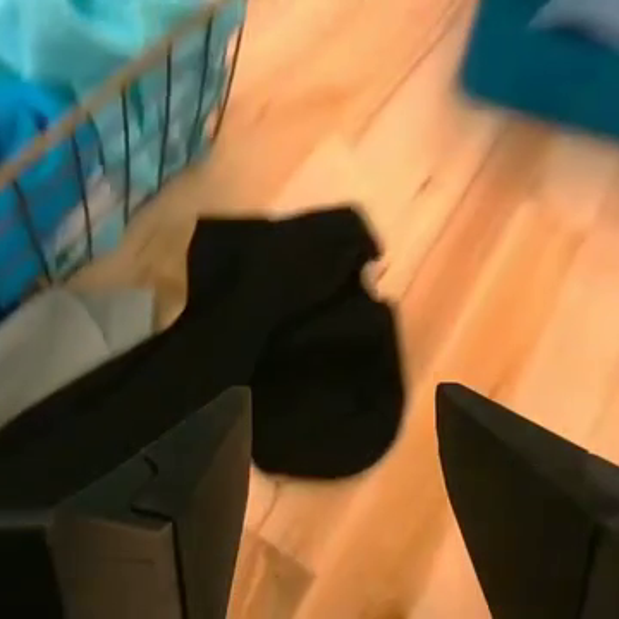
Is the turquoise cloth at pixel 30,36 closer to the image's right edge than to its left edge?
no

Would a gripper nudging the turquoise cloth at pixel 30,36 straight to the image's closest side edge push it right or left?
left

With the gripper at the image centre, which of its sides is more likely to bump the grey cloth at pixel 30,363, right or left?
left

